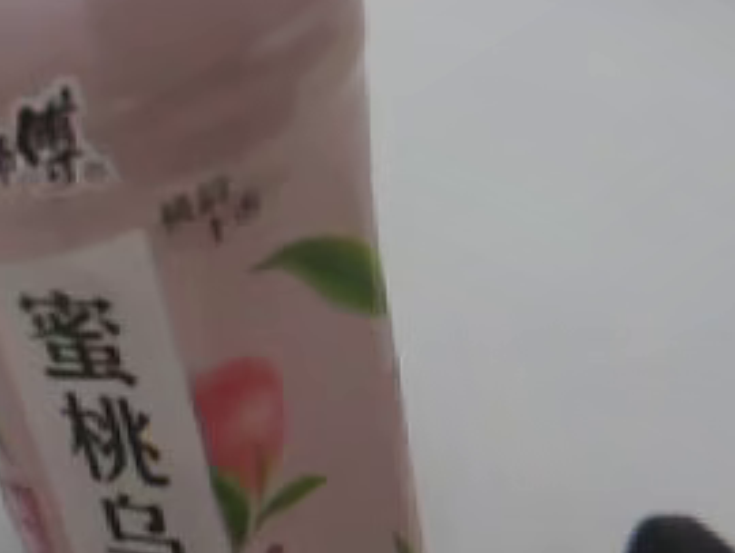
What's nearer the camera in this picture, the surface at (491, 235) or the surface at (303, 162)?
a) the surface at (303, 162) b) the surface at (491, 235)
a)
Quick one: depth of the surface at (28, 311)?
a) 62 mm b) 146 mm c) 95 mm d) 41 mm
b)
distance camera the surface at (161, 36)
a) 34 mm b) 54 mm c) 130 mm d) 84 mm
c)
Give me the range from the camera to the surface at (575, 374).
a) 313 mm b) 663 mm
a)
